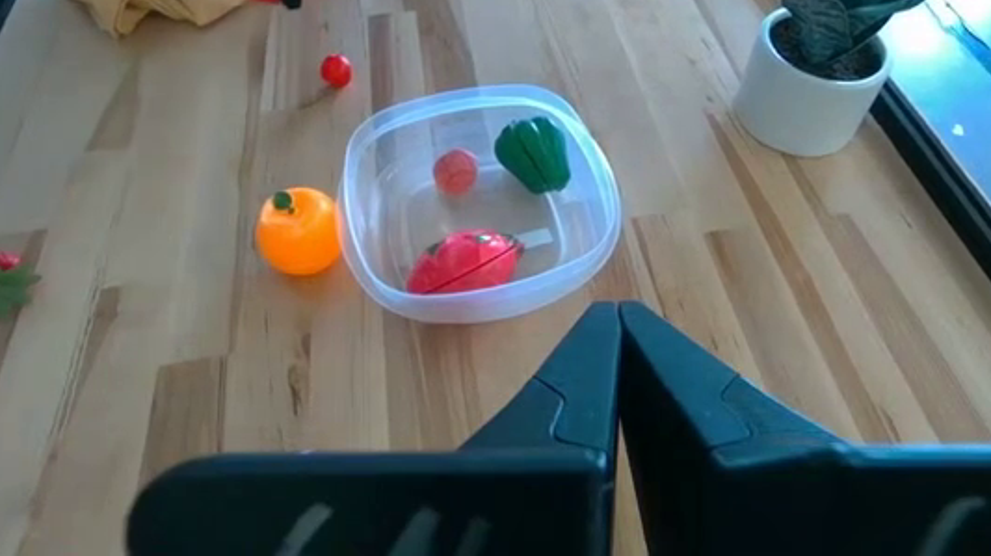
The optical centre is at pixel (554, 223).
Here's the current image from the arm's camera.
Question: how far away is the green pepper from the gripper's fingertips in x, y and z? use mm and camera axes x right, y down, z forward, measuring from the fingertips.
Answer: (-31, -77, 309)

